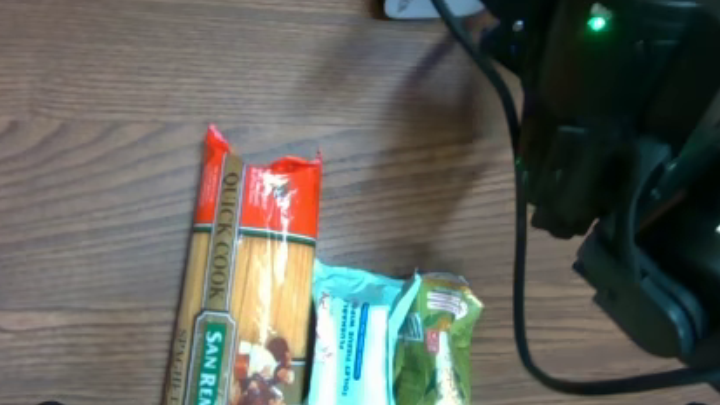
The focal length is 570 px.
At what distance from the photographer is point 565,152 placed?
237 mm

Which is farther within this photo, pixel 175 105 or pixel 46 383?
pixel 175 105

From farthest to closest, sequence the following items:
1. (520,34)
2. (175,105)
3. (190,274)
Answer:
(175,105) > (190,274) > (520,34)

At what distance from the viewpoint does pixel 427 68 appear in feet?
1.489

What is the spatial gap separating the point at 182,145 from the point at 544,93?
254mm

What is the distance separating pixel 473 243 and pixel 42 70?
32.4cm

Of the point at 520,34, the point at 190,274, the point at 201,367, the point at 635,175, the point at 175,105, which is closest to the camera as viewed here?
the point at 635,175

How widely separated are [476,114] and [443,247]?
0.369ft

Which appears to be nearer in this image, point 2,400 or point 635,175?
point 635,175

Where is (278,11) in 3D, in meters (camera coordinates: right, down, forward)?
(-0.061, -0.142, 0.432)

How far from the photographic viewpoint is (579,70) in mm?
209

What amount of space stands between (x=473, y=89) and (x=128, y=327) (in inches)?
12.24

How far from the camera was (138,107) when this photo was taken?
39.1 cm

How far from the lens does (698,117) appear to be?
194 millimetres

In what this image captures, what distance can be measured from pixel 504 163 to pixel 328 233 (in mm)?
155

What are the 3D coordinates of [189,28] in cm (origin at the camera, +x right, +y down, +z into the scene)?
(-12.2, -12.4, 41.2)

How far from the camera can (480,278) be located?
42.8 cm

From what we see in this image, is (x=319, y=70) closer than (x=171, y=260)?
No

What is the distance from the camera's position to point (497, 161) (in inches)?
17.82

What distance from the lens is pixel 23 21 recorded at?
0.384 m

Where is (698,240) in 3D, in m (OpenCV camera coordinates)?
(0.128, 0.014, 0.212)

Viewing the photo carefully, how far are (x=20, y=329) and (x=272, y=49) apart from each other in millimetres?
252

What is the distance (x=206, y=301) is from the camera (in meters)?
0.346
